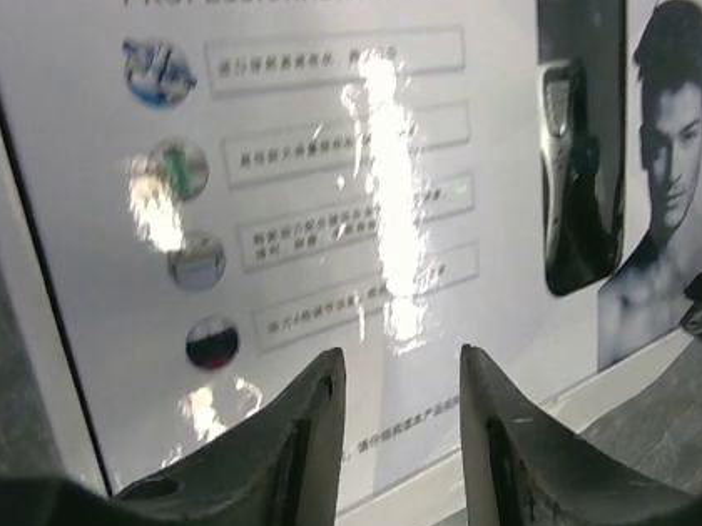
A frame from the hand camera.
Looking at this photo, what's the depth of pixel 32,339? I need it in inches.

5.3 in

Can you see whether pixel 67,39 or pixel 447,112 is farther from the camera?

pixel 447,112

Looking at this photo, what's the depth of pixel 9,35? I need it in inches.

4.8 in

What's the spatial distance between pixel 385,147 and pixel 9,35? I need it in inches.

3.4 in

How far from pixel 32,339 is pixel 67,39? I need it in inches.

2.3 in

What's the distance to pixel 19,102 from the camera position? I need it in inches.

4.9 in

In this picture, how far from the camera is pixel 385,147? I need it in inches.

6.8 in

